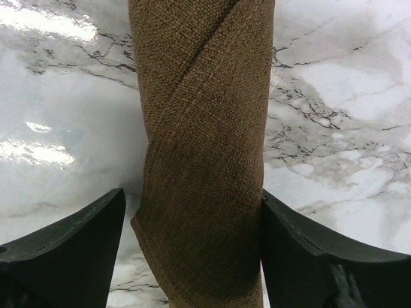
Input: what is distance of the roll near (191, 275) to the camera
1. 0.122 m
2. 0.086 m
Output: 1
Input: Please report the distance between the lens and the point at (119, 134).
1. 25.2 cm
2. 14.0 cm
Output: 2
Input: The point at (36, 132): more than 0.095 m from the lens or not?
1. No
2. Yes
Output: 2
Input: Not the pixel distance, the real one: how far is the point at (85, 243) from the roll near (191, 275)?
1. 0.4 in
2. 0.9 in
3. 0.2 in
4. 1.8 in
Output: 4
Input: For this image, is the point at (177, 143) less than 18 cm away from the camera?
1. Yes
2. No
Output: 1
